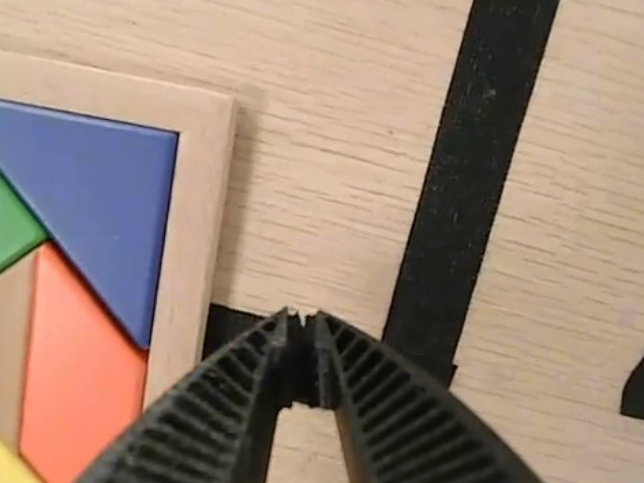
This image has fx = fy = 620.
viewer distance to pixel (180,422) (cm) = 9.6
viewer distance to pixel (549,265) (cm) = 14.5
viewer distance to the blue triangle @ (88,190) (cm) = 13.5
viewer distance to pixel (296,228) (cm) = 14.5
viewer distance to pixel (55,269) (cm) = 13.8
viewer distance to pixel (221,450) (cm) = 9.2
